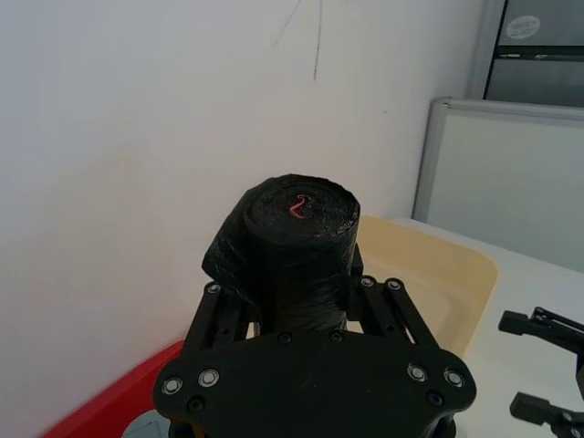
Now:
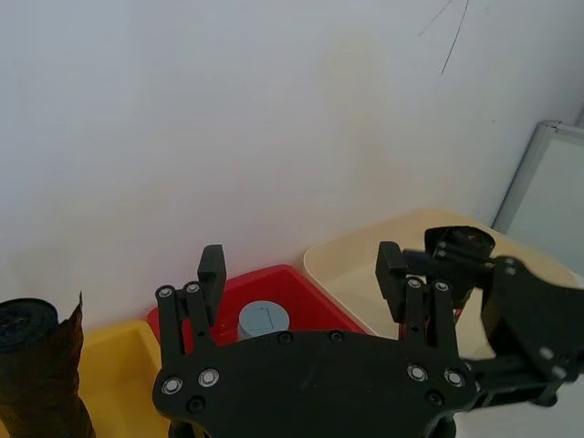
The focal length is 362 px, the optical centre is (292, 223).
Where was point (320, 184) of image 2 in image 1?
[203, 239]
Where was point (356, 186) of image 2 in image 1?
hidden
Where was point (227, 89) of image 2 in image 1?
[20, 176]
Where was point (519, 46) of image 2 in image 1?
[391, 34]
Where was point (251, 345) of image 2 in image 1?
on the gripper
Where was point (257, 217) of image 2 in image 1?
[130, 303]
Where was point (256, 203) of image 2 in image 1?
[122, 290]
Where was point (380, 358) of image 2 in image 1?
on the gripper
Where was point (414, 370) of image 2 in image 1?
on the gripper
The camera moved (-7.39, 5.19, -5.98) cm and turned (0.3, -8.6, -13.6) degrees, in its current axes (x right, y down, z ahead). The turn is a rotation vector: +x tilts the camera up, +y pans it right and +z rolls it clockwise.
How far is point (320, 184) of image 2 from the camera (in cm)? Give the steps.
Same point in image 1: (203, 239)
Lens distortion: small
Corrected for the turn = (203, 239) rotated by (-0.3, 8.6, 13.6) degrees = (257, 226)
Disparity in x = 257 - 320 = -63 px
Pixels from centre = 257 - 292 = -35 px
Depth = (focal length × move right - pixels from centre × move ahead) / disparity = (362 × (-7.39) - (-35) × (-5.98)) / (-63) = (-2675.18 - 209.3) / (-63) = -2884.48 / (-63) = 45.8 cm
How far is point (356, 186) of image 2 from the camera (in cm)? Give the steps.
Same point in image 1: hidden, so can't triangulate
Depth by eye ≈ 49.6 cm
